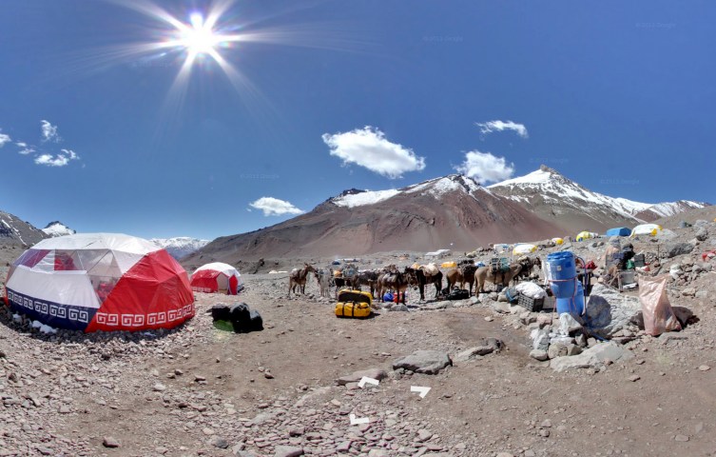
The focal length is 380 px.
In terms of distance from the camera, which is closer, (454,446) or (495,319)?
(454,446)

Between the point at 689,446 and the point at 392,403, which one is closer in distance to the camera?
the point at 689,446

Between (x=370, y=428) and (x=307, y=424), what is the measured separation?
3.37ft

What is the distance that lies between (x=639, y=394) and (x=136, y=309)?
10.4 m

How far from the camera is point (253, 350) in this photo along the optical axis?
9578 millimetres

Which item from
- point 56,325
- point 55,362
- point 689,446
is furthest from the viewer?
point 56,325

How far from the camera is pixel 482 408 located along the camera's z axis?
20.5ft

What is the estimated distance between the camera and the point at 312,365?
8.85 metres

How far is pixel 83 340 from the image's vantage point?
8570 millimetres

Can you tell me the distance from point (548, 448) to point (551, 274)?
4.77 metres

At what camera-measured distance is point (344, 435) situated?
19.2ft

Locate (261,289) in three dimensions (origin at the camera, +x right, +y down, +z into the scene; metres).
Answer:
(-6.85, 4.33, 27.06)

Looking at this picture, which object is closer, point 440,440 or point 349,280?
point 440,440

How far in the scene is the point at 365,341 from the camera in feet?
33.3

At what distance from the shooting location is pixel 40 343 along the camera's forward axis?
8258 mm

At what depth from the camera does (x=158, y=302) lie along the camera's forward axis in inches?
389

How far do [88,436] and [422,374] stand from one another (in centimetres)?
568

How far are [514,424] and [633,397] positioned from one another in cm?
191

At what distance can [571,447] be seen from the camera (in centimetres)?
500

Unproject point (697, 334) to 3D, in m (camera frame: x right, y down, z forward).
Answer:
(6.40, 2.00, 7.23)

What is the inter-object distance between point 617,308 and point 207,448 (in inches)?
339

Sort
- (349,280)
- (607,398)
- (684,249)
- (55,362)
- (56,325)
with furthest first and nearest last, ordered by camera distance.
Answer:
(349,280) > (684,249) > (56,325) > (55,362) > (607,398)

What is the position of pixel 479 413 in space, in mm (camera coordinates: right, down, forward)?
(1945, 2955, 6125)
